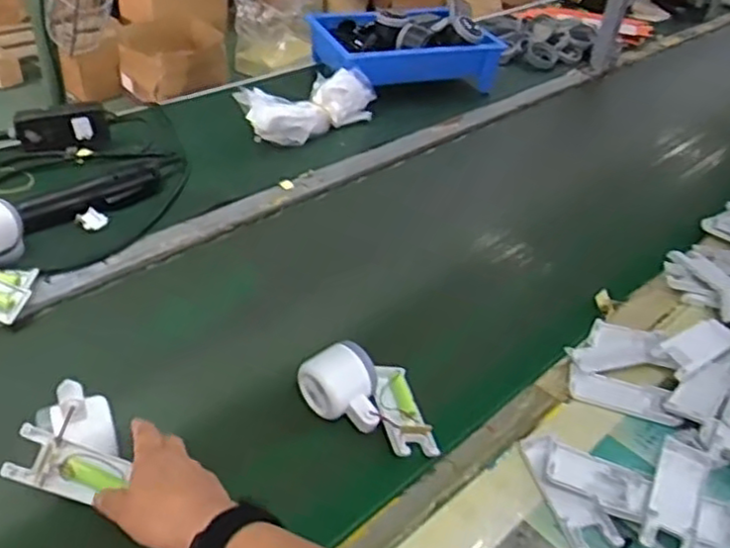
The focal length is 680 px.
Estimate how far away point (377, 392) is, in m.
0.60
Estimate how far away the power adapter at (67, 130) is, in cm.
94.8
